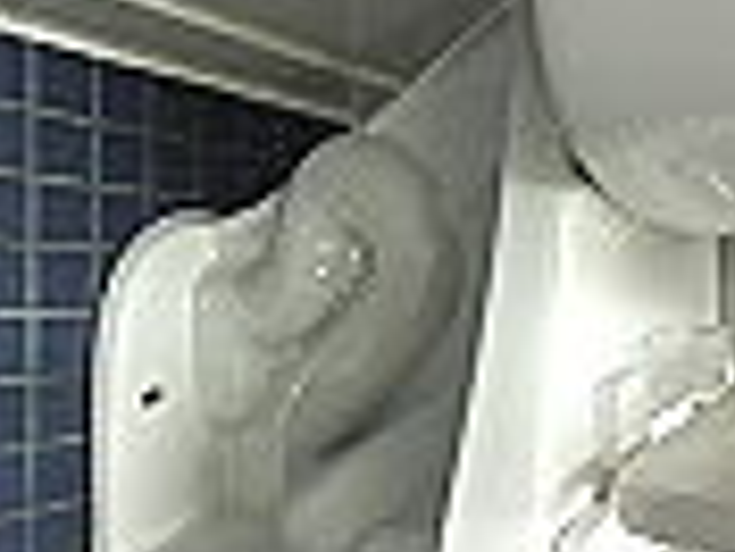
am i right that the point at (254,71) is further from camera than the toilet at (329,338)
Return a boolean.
true
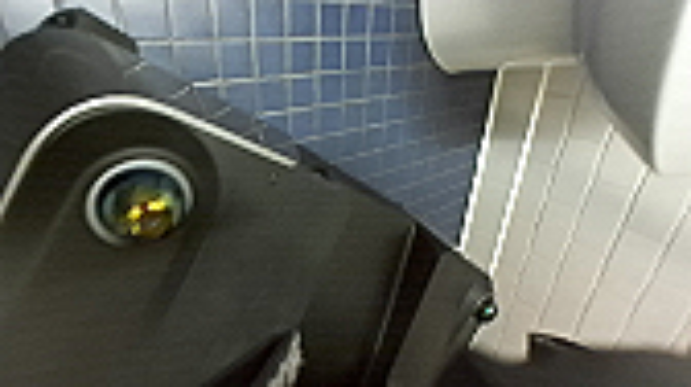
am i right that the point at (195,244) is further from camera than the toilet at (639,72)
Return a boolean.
false
